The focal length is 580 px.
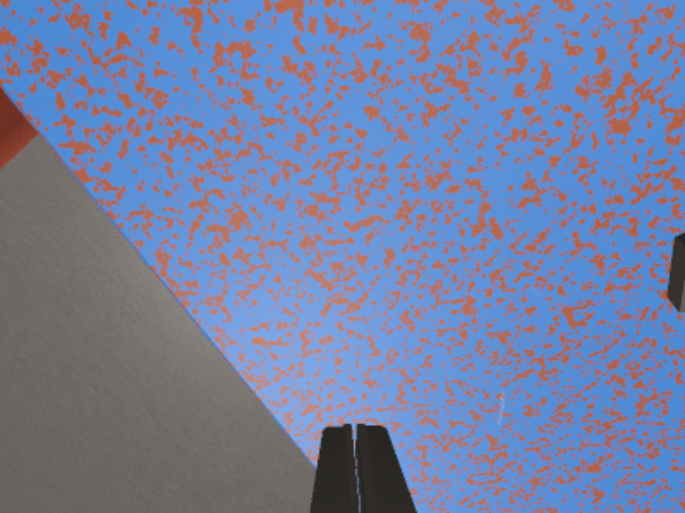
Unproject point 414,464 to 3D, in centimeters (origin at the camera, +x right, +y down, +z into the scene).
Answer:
(2.1, 6.2, 17.5)

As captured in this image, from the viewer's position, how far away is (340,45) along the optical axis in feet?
0.35

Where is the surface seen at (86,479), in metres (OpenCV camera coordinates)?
(-0.640, 0.558, 1.412)

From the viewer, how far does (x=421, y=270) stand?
134 mm

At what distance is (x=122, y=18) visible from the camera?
0.10m

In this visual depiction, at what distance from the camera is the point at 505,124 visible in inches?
4.53

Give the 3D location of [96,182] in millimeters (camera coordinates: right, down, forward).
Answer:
(-52, -16, 121)

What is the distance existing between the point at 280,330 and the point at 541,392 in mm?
72

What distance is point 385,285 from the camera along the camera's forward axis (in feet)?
0.45

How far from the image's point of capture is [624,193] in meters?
0.12

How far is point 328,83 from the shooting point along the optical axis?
11.0 cm

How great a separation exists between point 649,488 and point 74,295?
42.84 inches

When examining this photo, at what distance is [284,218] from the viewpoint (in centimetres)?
12.6

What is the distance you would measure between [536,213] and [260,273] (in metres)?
0.06

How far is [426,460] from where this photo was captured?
0.17 metres
